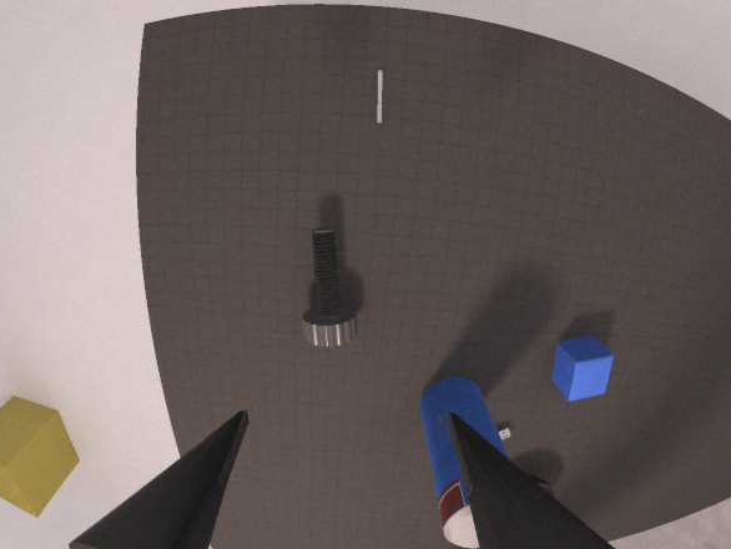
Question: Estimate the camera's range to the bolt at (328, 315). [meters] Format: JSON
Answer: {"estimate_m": 0.250}

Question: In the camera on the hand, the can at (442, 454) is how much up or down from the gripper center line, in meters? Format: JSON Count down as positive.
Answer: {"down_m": 0.093}

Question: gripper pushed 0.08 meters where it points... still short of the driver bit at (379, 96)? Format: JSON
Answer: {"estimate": true}

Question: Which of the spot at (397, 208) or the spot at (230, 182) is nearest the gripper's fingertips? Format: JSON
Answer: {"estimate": "spot at (397, 208)"}

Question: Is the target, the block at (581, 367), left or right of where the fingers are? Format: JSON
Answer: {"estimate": "right"}

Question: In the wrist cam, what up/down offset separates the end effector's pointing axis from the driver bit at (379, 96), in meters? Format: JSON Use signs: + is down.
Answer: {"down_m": -0.127}

